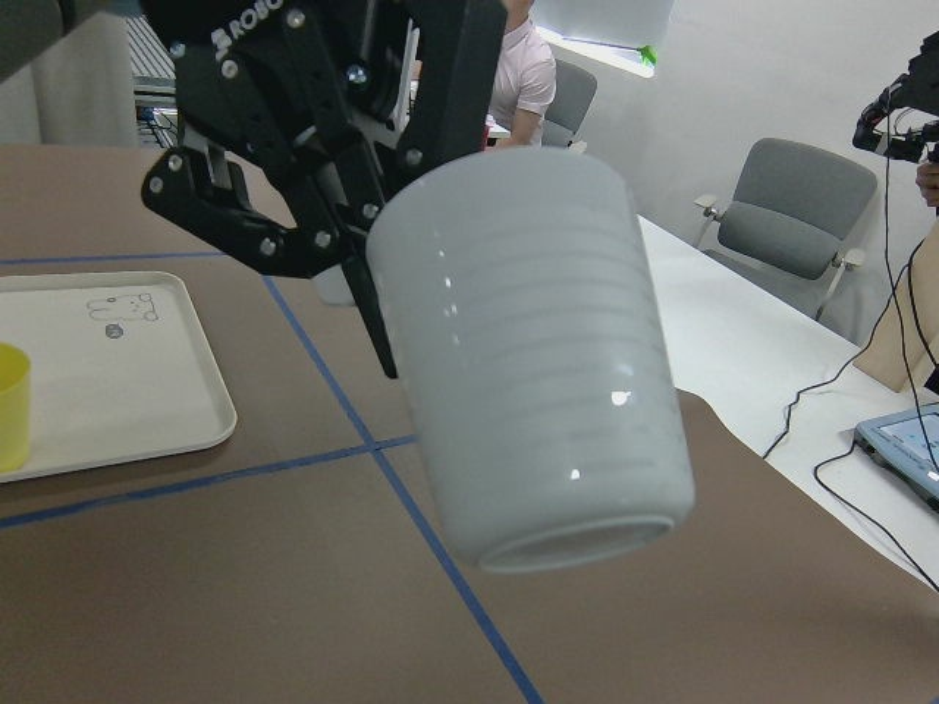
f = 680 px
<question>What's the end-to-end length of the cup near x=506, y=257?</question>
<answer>0.116 m</answer>
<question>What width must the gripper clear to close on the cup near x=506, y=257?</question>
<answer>0.074 m</answer>
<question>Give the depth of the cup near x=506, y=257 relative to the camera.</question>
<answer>0.178 m</answer>
